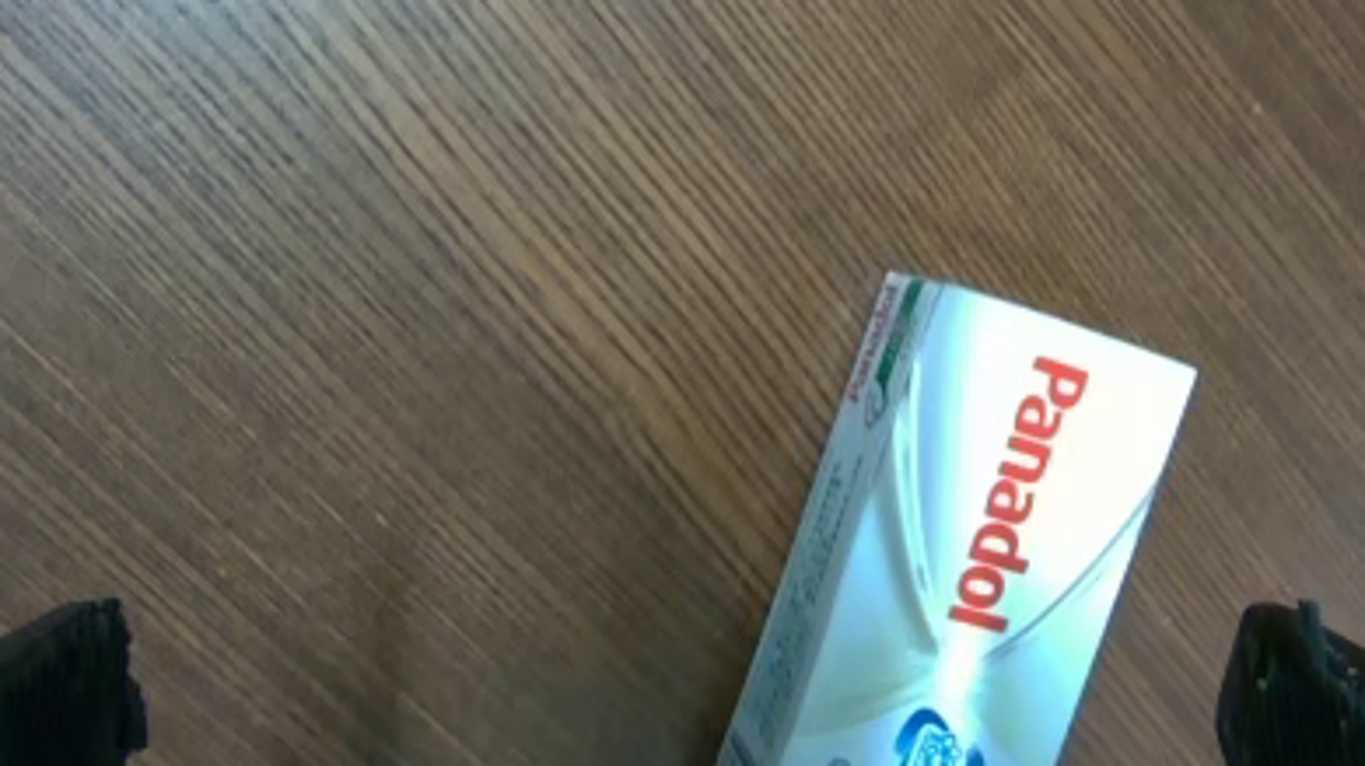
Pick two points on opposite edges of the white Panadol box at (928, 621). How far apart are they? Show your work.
True size ≈ 5.5 cm
Edges: (786, 571), (1087, 677)
Apparent size = √((1087 - 786)² + (677 - 571)²) = 319 px
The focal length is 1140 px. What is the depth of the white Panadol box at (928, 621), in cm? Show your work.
Distance = focal length · true size / apparent size = 1140 · 5.5 / 319 = 19.7 cm
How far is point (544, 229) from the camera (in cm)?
19.7
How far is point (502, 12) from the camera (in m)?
0.193
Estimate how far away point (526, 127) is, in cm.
19.5
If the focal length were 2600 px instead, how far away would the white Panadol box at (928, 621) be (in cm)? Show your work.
Distance = focal length · true size / apparent size = 2600 · 5.5 / 319 = 44.8 cm
